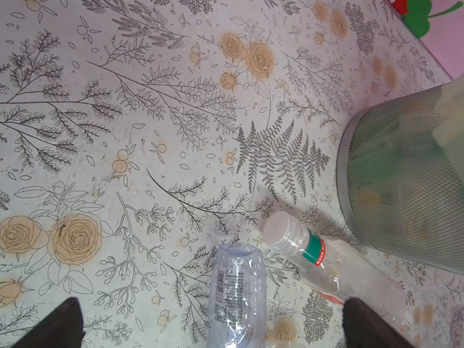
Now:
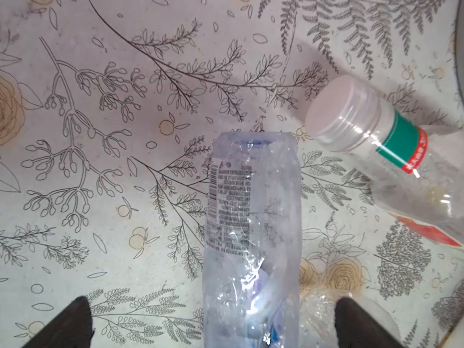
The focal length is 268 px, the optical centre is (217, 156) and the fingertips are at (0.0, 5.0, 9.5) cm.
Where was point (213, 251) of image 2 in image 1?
[221, 324]
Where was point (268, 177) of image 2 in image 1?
[250, 277]
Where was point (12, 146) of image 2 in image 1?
[91, 262]
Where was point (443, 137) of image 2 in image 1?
[332, 242]
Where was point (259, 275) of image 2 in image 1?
[247, 337]
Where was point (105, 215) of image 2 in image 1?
[144, 304]
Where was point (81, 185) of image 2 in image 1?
[131, 284]
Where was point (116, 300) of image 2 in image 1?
out of view
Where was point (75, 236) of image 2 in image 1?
[124, 320]
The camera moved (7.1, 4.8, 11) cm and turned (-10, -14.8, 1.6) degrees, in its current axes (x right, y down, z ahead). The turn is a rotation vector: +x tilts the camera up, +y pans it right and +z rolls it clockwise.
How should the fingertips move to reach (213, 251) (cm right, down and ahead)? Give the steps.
Same point in image 1: (221, 324)
Lens distortion: small
Corrected for the turn = (221, 324) rotated by (10, 14.8, -1.6) degrees = (293, 268)
Disparity in x = 293 - 213 = 80 px
Pixels from centre = 293 - 217 = 76 px
Depth = (focal length · move right - pixels from centre · move ahead) / disparity = (268 · 7.1 - 76 · 11) / 80 = (1902.8 - 836) / 80 = 1066.8 / 80 = 13.3 cm
Right of the camera ≈ -0.2 cm
Down from the camera ≈ 4.4 cm
From the fingertips = (right, down, depth) - fingertips = (-0.2, 4.4, 13.3) - (0.0, 5.0, 9.5) = (-0.2, -0.6, 3.8) cm
Would the fingertips close on that exact spot? no
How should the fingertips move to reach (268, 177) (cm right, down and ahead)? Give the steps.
Same point in image 1: (250, 277)
Lens distortion: small
Corrected for the turn = (250, 277) rotated by (10, 14.8, -1.6) degrees = (323, 228)
Disparity in x = 323 - 268 = 55 px
Pixels from centre = 323 - 217 = 106 px
Depth = (focal length · move right - pixels from centre · move ahead) / disparity = (268 · 7.1 - 106 · 11) / 55 = (1902.8 - 1166) / 55 = 736.8 / 55 = 13.4 cm
Right of the camera = (x - centre x) · depth / focal length = (268 - 217) · 13.4 / 268 = 2.5 cm
Down from the camera = (y - centre y) · depth / focal length = (177 - 156) · 13.4 / 268 = 1.1 cm
From the fingertips = (right, down, depth) - fingertips = (2.5, 1.1, 13.4) - (0.0, 5.0, 9.5) = (2.5, -3.9, 3.9) cm
Would the fingertips close on that exact spot? no
